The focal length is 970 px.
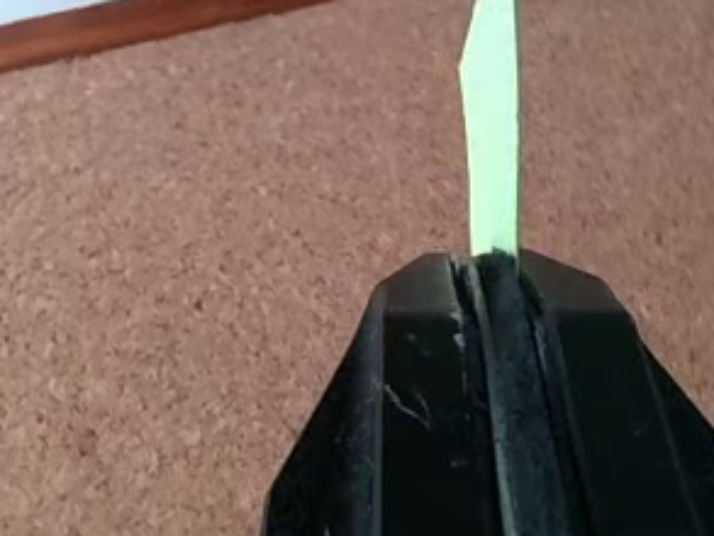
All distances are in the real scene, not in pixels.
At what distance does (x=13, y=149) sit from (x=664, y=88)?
0.169 m

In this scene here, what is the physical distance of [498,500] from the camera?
6.3 cm

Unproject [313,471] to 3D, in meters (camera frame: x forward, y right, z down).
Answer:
(0.068, -0.003, 0.014)

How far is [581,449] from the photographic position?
2.52 inches

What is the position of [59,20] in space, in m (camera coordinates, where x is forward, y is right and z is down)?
(0.283, -0.087, -0.073)

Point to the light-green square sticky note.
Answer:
(488, 88)

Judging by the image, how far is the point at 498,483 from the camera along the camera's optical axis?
0.211 ft

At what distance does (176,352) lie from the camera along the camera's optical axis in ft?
0.699

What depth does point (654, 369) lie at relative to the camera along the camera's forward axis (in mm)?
70

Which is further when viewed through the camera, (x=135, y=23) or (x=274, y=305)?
(x=135, y=23)

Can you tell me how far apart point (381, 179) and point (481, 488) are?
0.170 m

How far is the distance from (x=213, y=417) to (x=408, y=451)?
0.469 feet

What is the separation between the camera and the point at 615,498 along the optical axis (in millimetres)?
61

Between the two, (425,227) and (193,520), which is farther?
(425,227)

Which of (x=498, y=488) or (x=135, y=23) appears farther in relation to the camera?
(x=135, y=23)

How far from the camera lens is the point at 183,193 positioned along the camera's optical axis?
239 mm

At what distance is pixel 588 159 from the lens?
0.709ft

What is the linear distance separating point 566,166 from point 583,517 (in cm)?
16.4
